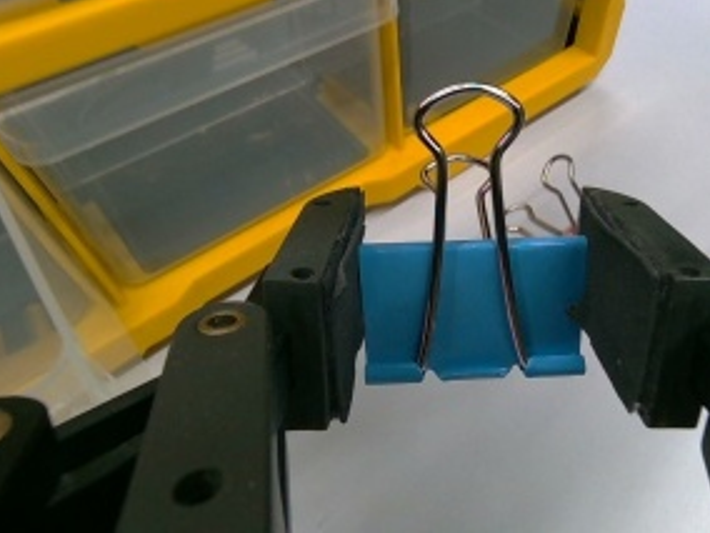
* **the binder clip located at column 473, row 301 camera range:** 10 centimeters
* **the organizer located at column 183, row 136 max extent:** 11 centimeters
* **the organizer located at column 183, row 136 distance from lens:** 17 centimeters
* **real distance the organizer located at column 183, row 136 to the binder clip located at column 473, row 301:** 12 centimeters
